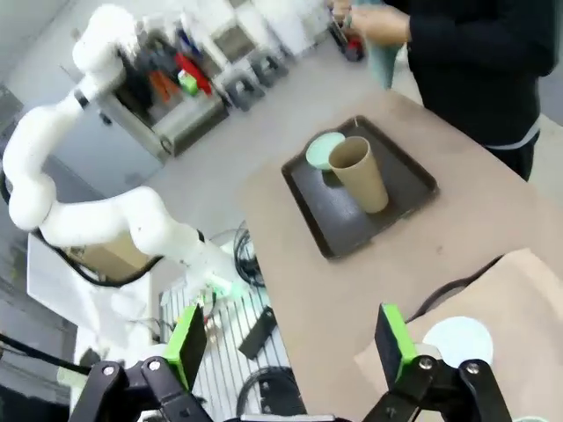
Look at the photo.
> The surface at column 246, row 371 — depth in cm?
78.1 cm
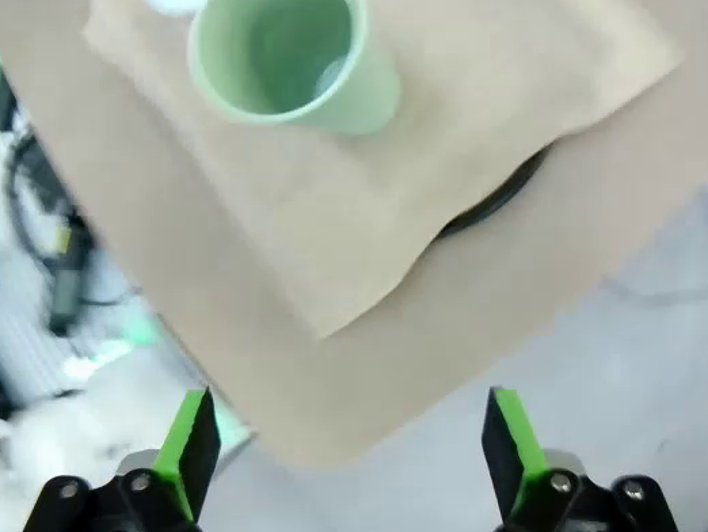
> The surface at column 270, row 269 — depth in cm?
40.4 cm
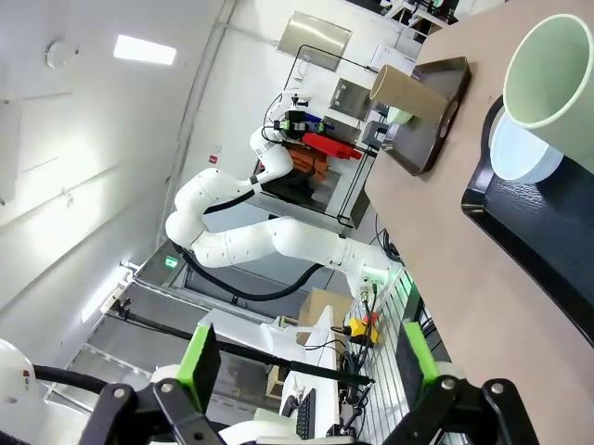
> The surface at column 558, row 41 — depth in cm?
15.6 cm
